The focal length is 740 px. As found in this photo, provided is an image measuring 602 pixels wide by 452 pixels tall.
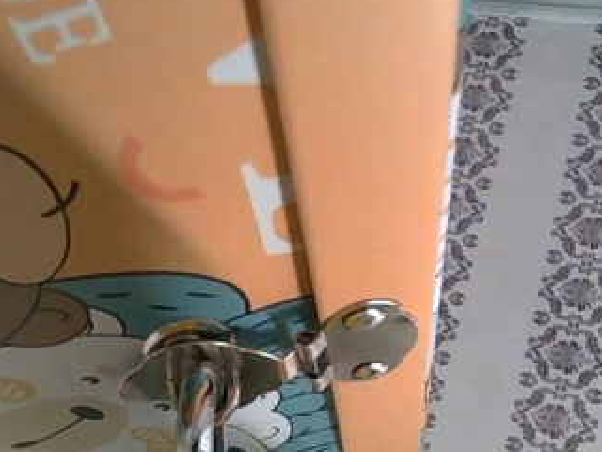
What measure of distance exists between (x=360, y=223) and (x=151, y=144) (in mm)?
21

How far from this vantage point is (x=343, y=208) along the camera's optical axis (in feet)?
0.224

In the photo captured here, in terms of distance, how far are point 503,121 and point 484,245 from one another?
0.430 feet

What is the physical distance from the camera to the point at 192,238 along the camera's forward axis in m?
0.072

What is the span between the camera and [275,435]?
12.4 centimetres

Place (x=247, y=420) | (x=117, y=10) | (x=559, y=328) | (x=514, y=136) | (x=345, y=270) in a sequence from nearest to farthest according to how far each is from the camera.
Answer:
(x=117, y=10)
(x=345, y=270)
(x=247, y=420)
(x=559, y=328)
(x=514, y=136)

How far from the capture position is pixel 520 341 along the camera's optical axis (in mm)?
715

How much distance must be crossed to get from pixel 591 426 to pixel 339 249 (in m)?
0.681

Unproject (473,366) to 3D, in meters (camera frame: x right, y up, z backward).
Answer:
(0.159, -0.132, -0.715)

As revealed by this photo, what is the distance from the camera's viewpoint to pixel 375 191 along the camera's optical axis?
0.220ft

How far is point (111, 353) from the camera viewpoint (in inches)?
3.61

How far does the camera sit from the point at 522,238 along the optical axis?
744 millimetres

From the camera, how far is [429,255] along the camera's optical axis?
0.250ft

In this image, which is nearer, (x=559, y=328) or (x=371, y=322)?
(x=371, y=322)

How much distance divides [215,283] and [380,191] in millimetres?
22

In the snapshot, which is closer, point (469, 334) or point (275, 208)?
point (275, 208)

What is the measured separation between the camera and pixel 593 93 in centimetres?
77.4

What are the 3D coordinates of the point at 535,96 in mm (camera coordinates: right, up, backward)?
(231, 128, -785)

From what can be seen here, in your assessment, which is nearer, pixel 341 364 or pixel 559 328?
pixel 341 364

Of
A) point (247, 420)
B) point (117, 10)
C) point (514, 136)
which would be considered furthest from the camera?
point (514, 136)

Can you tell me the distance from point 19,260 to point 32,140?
0.019m

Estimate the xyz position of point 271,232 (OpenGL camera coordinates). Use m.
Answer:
(-0.003, -0.001, -0.072)

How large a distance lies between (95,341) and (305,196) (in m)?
0.038
